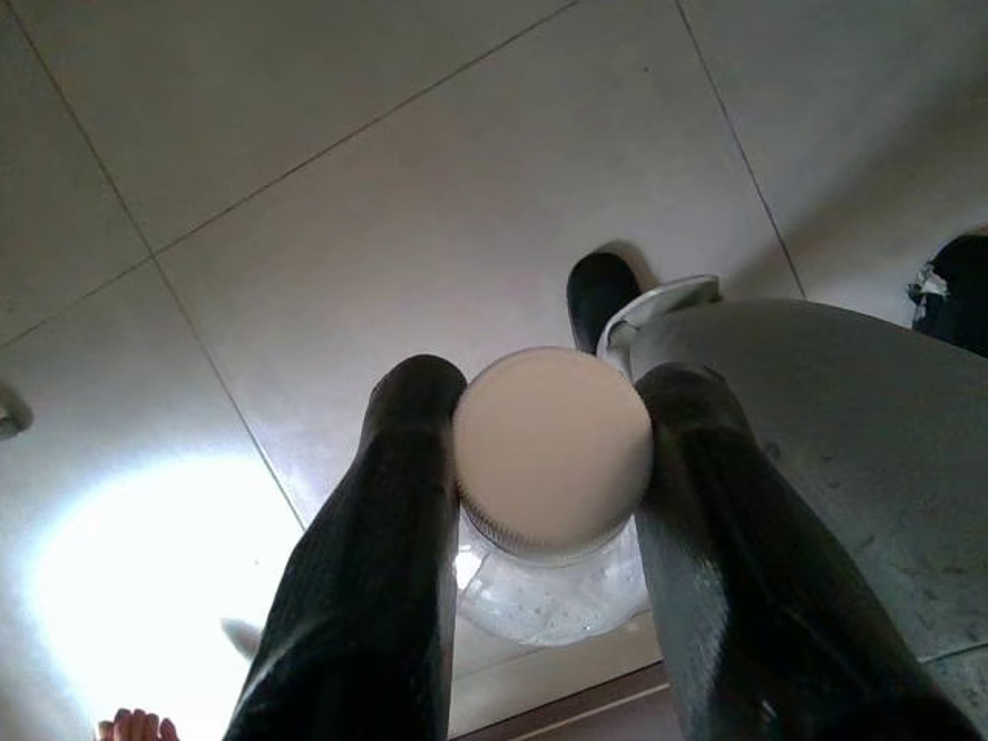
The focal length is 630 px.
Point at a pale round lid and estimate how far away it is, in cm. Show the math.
Position in the image: (550, 425)
Endpoints: (552, 348), (552, 556)
Apparent span = 556 - 348 = 208 px
True span ≈ 2.8 cm
Distance from the camera = focal length × true span / apparent span = 630 × 2.8 / 208 = 8.5 cm
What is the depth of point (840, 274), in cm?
56.3
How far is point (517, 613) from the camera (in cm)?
11.0
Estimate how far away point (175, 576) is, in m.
0.750
